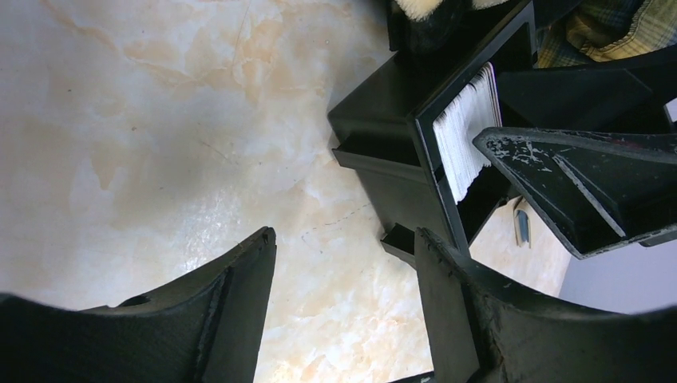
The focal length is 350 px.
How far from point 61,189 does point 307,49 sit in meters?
0.135

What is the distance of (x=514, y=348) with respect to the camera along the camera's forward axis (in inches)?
2.41

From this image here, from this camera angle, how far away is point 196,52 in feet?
0.514

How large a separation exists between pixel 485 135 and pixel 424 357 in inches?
11.16

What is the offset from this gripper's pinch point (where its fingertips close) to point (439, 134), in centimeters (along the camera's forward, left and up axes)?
(1.2, -4.5, 4.6)

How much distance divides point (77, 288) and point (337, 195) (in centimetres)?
14.5

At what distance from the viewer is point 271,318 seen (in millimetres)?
218

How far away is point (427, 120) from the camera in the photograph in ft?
0.502

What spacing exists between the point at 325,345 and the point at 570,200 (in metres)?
0.190

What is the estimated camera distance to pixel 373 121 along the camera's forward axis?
177mm

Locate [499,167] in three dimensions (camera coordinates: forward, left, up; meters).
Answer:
(0.174, -0.079, 0.012)

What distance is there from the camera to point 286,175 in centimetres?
20.3

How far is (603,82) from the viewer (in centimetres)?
18.7

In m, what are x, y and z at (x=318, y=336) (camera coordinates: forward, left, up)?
(0.251, 0.018, -0.106)

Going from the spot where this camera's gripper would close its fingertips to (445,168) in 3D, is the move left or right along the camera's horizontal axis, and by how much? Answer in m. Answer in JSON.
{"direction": "right", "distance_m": 0.050}

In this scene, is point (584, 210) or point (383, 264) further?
point (383, 264)

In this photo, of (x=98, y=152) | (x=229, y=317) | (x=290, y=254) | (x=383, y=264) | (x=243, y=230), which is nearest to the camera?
(x=229, y=317)

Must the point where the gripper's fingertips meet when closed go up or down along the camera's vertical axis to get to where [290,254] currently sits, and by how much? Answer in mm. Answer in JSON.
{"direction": "down", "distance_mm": 20}

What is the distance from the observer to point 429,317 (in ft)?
0.399

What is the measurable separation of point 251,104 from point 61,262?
0.108 m

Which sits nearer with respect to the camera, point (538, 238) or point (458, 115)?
point (458, 115)

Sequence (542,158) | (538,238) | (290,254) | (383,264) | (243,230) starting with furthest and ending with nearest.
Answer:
(538,238) > (383,264) > (290,254) > (243,230) > (542,158)

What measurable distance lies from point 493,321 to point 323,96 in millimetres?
168

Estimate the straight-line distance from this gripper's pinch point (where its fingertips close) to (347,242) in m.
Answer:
0.102

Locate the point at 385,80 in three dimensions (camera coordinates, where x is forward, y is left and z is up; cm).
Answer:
(20.5, -2.4, 6.6)

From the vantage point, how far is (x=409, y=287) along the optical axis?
316 millimetres

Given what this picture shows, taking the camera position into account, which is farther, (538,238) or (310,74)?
(538,238)
